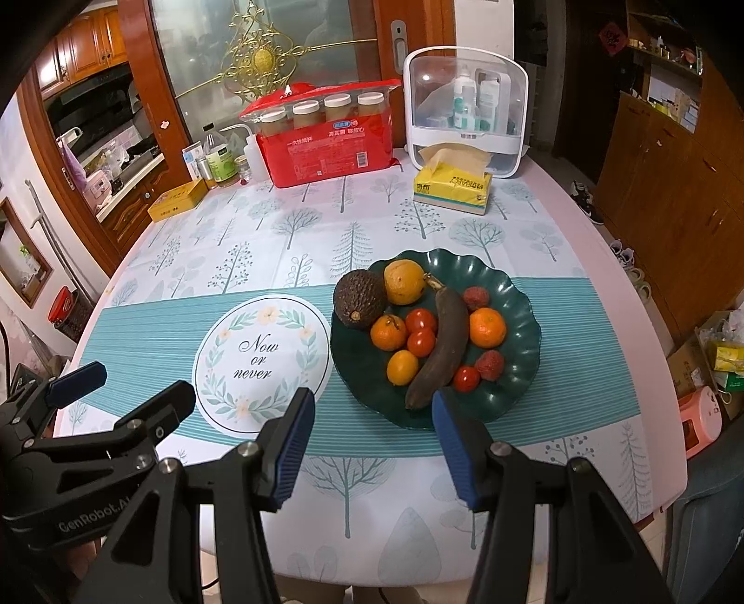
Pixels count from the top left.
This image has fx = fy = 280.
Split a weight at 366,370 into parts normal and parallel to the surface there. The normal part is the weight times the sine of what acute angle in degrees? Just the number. 67
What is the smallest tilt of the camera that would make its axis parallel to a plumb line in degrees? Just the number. 39
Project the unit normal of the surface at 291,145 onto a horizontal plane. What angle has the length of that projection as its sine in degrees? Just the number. 84
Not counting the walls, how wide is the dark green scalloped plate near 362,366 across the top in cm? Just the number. 21.9
